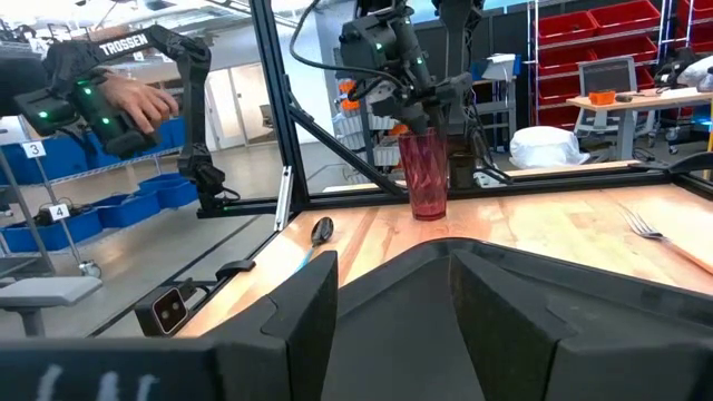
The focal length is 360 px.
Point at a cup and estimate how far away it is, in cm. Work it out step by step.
Location: (421, 148)
Edge pixels: (421, 135), (434, 220)
Size in the image = sqrt((434 - 421)^2 + (220 - 135)^2) = 86 px
True size ≈ 15.6 cm
Depth = focal length * true size / size in the image = 360 * 15.6 / 86 = 65.3 cm
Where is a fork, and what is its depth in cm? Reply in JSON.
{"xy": [640, 226], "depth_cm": 50.3}
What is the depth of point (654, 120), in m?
3.424
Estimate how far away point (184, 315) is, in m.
0.447
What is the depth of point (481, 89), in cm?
365.7
